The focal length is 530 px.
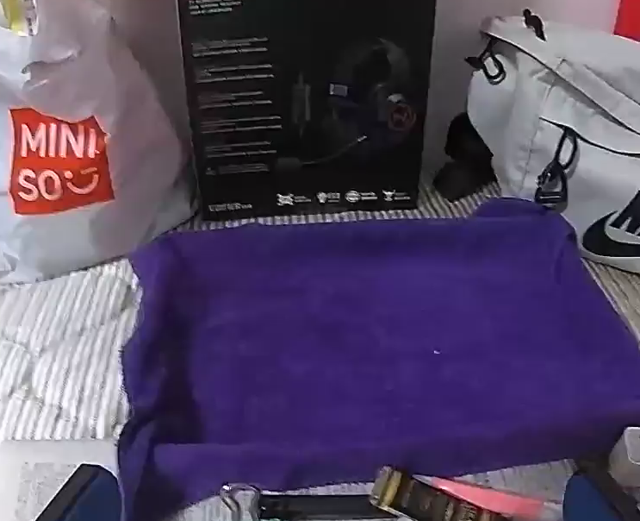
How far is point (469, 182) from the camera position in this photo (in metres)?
0.530

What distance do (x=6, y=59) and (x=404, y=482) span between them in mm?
347

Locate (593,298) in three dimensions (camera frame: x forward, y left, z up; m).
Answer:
(0.360, -0.205, -0.025)

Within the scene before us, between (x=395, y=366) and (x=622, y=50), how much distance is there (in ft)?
1.080

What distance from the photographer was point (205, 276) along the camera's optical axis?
1.351 feet

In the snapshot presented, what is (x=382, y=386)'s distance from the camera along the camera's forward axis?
331 millimetres

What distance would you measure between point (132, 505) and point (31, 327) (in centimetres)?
22.2

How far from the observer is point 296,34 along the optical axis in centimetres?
40.0

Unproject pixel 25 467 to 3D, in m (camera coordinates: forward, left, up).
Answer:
(0.282, 0.191, -0.126)

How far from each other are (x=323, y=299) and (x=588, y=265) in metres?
0.249

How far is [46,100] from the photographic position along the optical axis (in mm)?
312

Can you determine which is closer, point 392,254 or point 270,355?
point 270,355

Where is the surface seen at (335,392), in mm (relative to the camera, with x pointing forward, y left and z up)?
(329, -10, -83)

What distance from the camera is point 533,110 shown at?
1.310 feet

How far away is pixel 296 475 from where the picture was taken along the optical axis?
0.271m

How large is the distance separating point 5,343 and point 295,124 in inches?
12.09

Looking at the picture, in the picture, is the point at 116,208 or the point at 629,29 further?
the point at 629,29

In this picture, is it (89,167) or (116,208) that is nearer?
(89,167)

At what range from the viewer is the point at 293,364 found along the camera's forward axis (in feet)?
1.141

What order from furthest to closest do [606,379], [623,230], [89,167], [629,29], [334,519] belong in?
1. [629,29]
2. [623,230]
3. [89,167]
4. [606,379]
5. [334,519]

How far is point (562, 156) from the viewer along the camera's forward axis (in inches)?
15.61

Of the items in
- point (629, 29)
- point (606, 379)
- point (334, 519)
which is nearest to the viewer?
point (334, 519)

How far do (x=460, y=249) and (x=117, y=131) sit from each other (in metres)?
0.286
